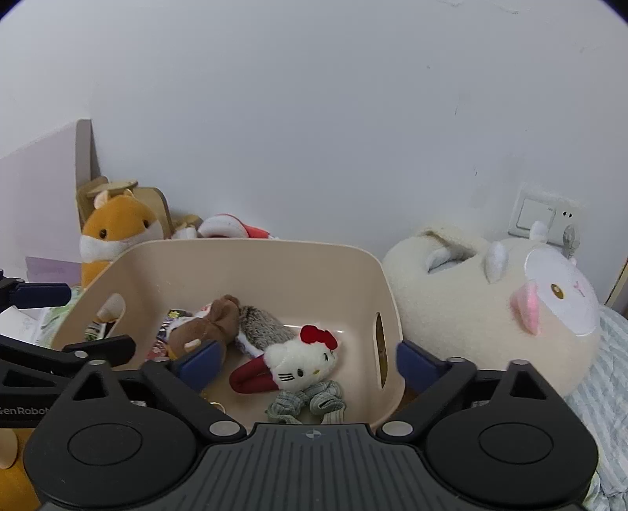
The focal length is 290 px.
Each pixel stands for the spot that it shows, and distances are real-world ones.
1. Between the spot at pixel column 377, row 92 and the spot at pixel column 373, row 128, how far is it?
approximately 2.1 inches
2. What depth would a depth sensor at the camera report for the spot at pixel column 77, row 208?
approximately 16.5 inches
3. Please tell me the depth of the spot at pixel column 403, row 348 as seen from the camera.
approximately 4.9 inches
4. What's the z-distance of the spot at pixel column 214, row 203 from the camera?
approximately 18.5 inches
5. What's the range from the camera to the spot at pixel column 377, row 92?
approximately 13.2 inches
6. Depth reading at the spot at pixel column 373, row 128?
approximately 14.4 inches
